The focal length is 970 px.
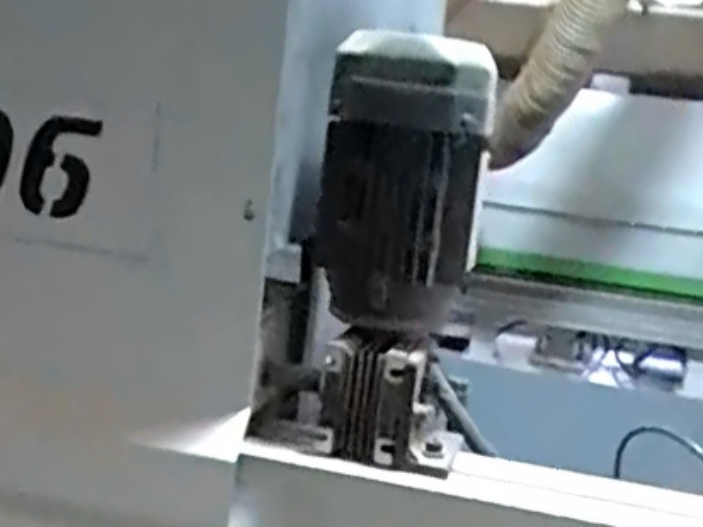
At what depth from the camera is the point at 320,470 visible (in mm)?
670

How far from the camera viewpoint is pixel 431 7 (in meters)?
1.081

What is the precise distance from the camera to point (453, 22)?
7.056 ft

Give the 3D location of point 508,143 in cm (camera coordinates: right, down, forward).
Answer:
(41.3, -31.6, 254.0)

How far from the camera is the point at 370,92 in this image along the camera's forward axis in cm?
66.4

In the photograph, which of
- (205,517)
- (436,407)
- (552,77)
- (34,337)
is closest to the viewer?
(205,517)

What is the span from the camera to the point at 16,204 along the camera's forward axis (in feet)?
2.265

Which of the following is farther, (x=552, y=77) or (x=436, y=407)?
(x=552, y=77)

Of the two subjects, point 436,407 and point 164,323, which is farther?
point 164,323

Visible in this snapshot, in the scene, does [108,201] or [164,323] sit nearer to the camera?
[108,201]

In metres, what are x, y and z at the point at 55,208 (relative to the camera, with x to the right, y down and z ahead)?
(-0.213, -0.040, 0.705)

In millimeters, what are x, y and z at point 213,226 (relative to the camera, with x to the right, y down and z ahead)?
(-124, -33, 875)

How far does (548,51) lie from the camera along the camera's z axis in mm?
1925

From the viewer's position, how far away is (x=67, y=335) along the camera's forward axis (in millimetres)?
1022

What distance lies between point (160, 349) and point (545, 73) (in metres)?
1.147

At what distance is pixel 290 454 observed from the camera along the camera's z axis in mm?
685

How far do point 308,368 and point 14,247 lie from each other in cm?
25.8

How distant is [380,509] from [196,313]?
41.2 cm

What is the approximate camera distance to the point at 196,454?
2.208 ft

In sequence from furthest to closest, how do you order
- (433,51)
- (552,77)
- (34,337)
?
(552,77) → (34,337) → (433,51)

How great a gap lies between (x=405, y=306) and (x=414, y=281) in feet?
0.081

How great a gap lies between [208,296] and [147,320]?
0.225ft

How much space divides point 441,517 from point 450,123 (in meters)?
0.270
